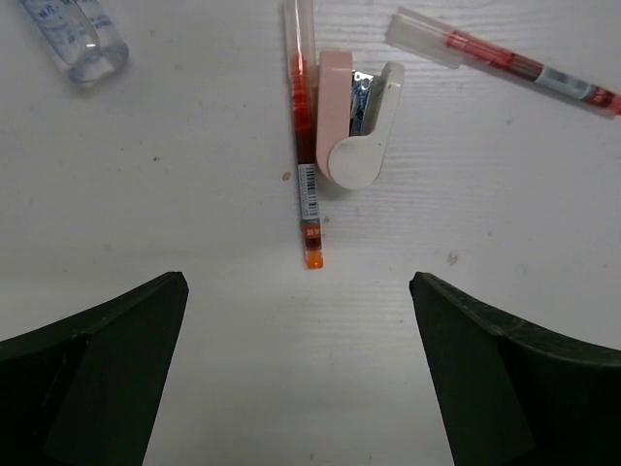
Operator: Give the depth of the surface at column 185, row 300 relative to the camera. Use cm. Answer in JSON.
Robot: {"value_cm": 15.1}
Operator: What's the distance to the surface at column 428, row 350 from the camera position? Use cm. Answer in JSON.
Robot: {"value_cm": 13.3}
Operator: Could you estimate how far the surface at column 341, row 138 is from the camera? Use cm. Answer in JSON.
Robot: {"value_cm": 18.2}
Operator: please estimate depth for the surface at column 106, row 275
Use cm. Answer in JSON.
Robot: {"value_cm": 20.9}
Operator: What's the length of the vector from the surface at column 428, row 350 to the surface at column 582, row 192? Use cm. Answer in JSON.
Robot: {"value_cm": 16.0}
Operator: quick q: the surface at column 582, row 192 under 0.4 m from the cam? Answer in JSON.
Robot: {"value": true}
